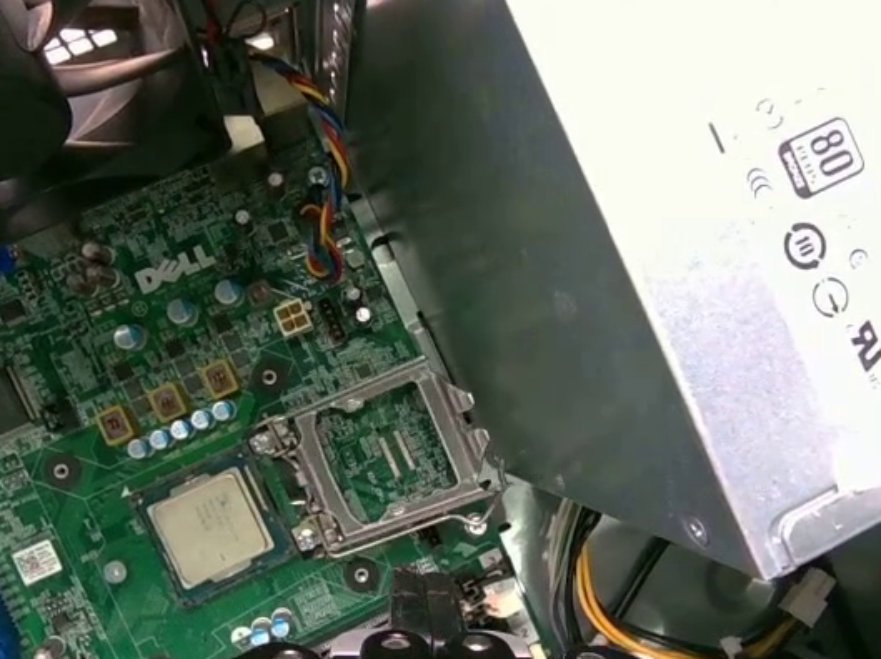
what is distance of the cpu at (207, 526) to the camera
217mm
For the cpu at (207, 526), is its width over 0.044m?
nope
